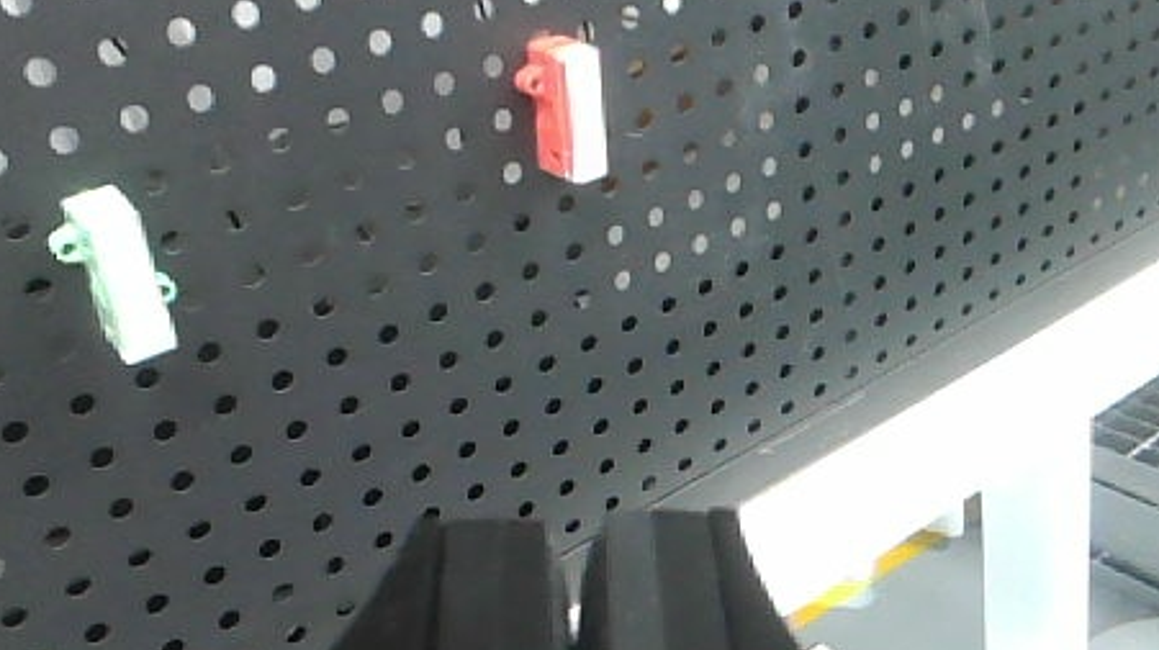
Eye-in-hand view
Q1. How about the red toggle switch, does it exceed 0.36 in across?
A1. Yep

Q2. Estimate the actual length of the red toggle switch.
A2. 1.6 in

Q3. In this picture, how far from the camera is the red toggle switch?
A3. 13.3 in

